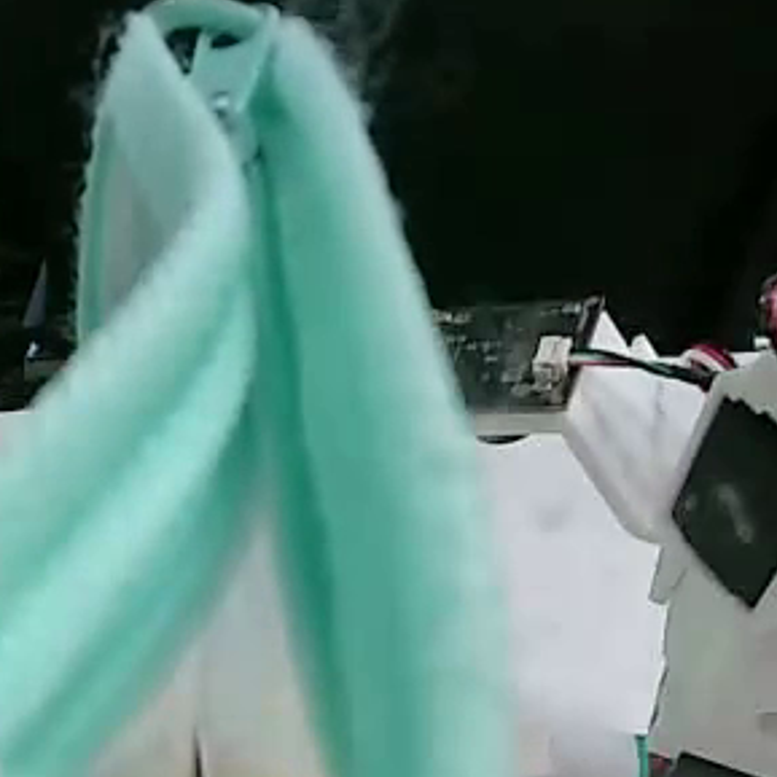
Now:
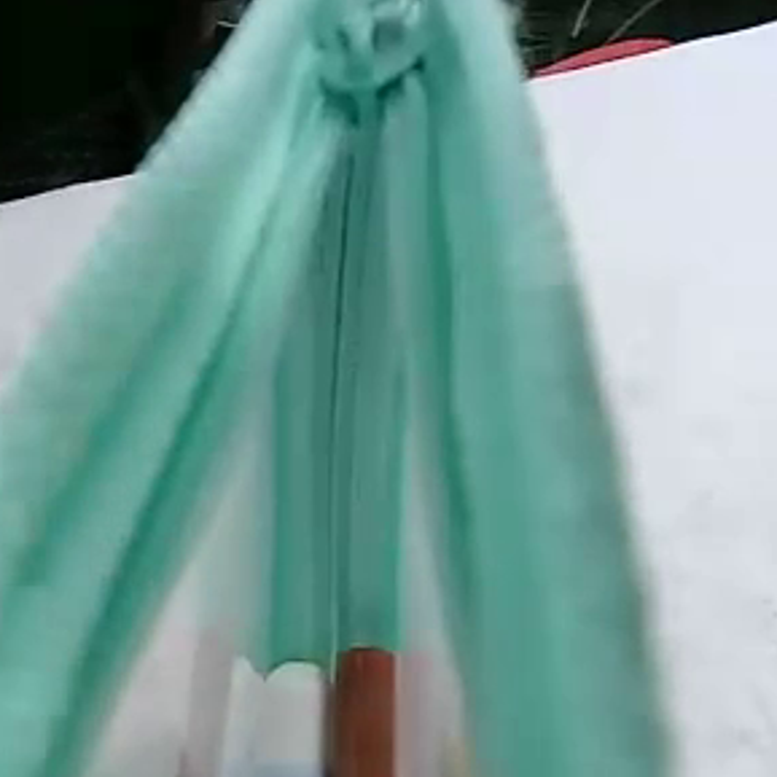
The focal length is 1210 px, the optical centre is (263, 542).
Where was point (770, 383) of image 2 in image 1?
out of view
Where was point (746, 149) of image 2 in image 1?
out of view
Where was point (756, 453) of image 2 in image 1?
out of view
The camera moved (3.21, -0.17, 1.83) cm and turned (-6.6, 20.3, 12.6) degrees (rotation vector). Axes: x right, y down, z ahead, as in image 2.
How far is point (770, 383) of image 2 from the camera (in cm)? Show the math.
Same point in image 1: out of view, so can't triangulate
Estimated depth ~ 42.0 cm
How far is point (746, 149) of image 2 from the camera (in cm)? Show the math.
Same point in image 1: out of view, so can't triangulate
Estimated depth ~ 54.4 cm
